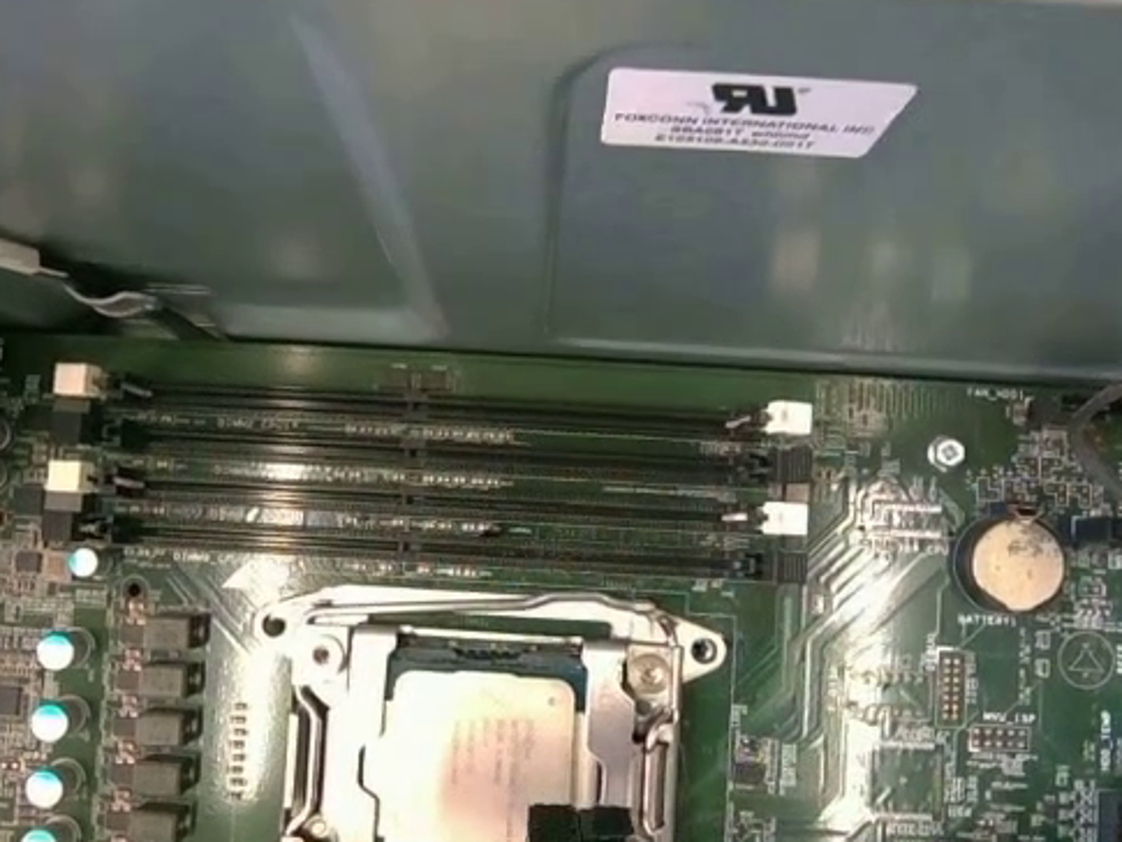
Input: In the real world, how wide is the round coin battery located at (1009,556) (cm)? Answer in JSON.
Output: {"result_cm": 2.3}
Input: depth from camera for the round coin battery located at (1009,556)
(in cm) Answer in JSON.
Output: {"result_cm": 19.6}
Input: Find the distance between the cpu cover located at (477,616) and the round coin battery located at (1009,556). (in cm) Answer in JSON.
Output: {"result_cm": 11.5}
